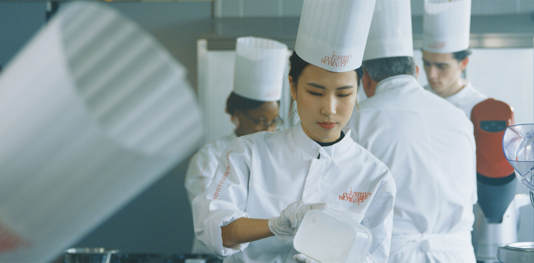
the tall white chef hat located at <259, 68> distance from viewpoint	248.3 cm
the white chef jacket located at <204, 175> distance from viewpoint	264.2 cm
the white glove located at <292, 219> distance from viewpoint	160.2 cm
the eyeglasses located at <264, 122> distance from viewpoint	255.9 cm
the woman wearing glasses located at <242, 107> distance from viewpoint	260.2 cm
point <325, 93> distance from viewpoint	174.2 cm
